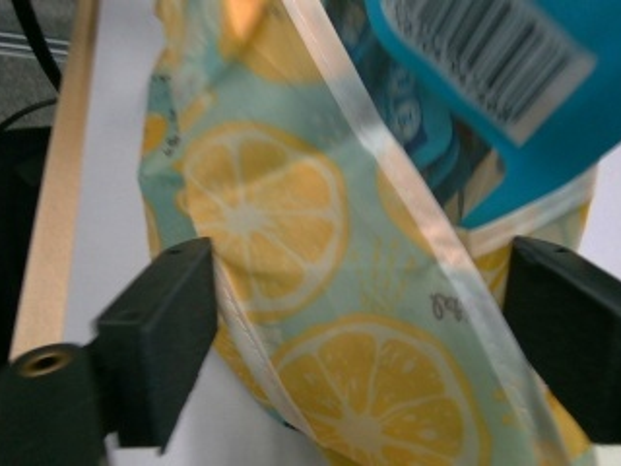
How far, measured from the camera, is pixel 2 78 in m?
1.059

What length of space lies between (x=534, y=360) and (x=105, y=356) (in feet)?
0.262

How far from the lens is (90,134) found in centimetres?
25.4

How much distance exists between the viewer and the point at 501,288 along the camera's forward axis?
0.097 metres

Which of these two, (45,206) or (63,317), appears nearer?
(63,317)

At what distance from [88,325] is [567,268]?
19.3 cm

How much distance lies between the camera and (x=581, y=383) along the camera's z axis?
0.235 feet

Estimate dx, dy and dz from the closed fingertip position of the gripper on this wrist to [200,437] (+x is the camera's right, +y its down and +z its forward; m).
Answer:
(-0.059, 0.081, 0.070)

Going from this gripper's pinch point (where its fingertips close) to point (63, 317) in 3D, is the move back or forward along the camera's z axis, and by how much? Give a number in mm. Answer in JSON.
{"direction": "forward", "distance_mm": 83}

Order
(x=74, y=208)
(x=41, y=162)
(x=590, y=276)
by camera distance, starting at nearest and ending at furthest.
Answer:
(x=590, y=276), (x=74, y=208), (x=41, y=162)

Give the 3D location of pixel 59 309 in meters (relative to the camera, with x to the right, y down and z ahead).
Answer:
(-0.116, 0.035, 0.197)

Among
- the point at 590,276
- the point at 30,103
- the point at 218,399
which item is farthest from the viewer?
the point at 30,103

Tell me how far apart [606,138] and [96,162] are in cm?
24.6

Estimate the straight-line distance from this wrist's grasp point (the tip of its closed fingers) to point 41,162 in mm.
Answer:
297

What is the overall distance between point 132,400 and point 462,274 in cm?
6.4

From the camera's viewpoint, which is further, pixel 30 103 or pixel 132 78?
pixel 30 103

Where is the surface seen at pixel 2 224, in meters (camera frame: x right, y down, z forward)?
(-0.209, -0.006, 0.292)

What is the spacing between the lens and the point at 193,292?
0.083m

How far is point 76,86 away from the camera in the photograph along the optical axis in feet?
0.903

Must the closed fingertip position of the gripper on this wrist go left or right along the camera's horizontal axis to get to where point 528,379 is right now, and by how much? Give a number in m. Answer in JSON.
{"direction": "right", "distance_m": 0.032}

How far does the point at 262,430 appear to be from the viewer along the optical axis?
19.0 centimetres

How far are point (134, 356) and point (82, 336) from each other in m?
0.150

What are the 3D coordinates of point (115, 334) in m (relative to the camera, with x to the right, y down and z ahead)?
(-0.030, 0.016, 0.065)

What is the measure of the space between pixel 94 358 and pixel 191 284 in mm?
22

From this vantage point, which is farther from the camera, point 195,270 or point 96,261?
point 96,261

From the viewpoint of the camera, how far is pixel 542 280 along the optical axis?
3.19 inches

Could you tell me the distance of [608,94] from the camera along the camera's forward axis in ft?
0.263
